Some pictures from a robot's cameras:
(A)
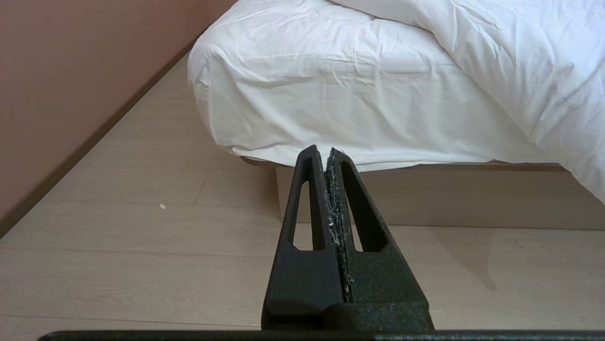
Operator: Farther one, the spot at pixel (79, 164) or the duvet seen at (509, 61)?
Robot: the spot at pixel (79, 164)
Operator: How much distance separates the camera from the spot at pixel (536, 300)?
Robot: Depth: 764 millimetres.
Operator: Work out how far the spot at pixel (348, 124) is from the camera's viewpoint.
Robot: About 675 millimetres.
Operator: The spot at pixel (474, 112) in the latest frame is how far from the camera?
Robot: Its depth is about 621 millimetres.
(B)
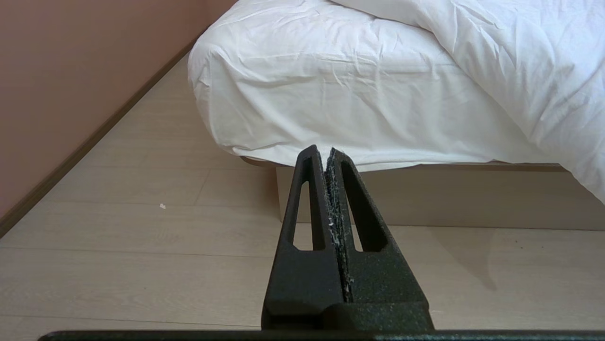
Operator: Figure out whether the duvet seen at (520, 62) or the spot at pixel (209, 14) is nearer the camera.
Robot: The nearer one is the duvet seen at (520, 62).
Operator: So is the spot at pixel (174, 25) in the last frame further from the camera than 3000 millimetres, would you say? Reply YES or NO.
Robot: NO
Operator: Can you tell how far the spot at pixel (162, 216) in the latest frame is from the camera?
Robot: I'd estimate 1001 millimetres.
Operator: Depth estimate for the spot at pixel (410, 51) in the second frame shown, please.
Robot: Its depth is about 589 millimetres.
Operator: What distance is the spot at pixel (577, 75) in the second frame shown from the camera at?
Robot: Looks like 476 millimetres.
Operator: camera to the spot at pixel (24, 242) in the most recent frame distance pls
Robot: Depth: 930 millimetres.
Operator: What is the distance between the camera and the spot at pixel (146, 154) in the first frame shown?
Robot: The camera is 1266 millimetres from the spot at pixel (146, 154) in the first frame shown.
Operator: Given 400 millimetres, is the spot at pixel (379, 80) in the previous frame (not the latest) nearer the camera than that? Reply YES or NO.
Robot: NO
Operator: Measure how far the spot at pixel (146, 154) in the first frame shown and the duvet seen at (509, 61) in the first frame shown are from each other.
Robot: Best guess: 1253 millimetres.
